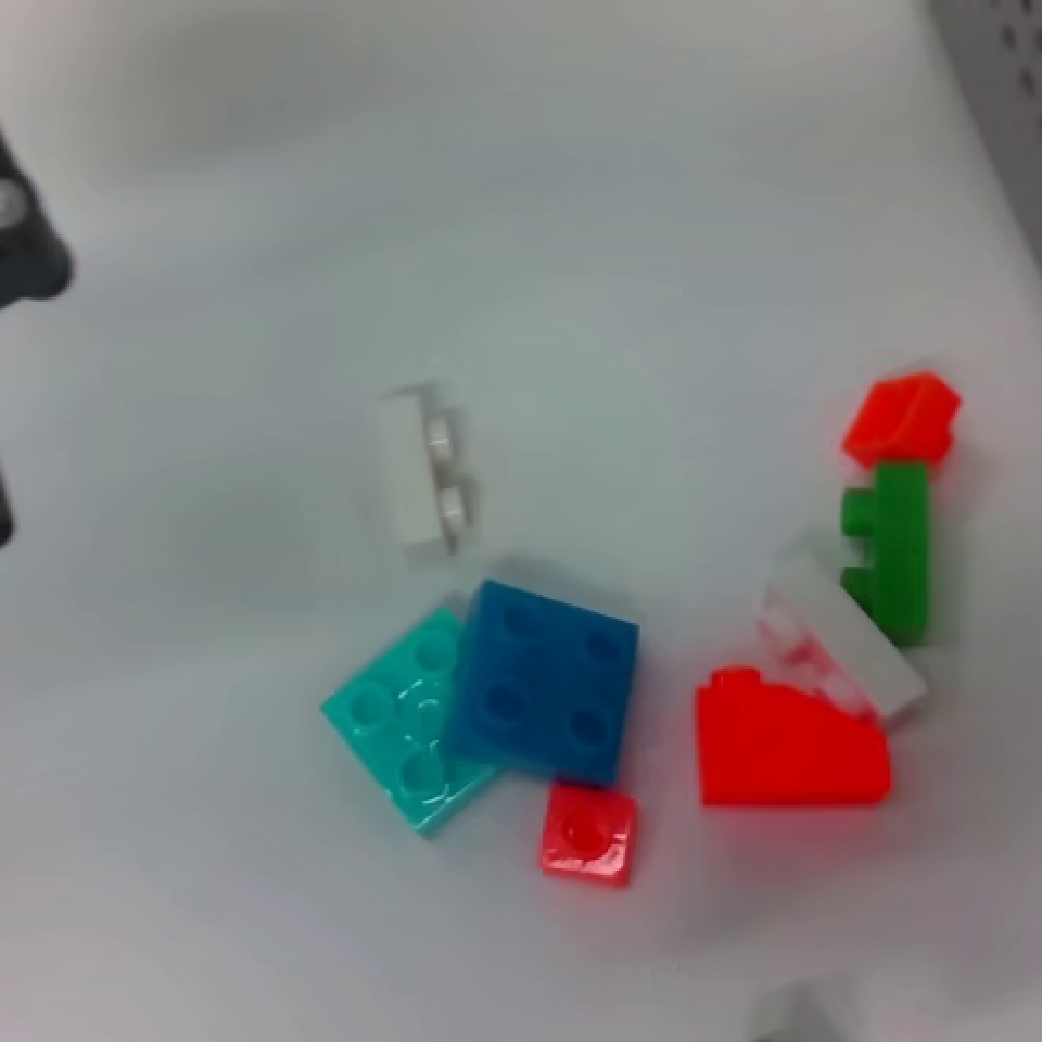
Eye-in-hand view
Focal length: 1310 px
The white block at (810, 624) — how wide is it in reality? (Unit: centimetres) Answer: 1.4
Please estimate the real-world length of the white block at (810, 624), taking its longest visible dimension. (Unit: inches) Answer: 1.3
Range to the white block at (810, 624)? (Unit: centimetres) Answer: 23.8
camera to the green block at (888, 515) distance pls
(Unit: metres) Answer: 0.242
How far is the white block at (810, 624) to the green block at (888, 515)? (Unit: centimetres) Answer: 2.5
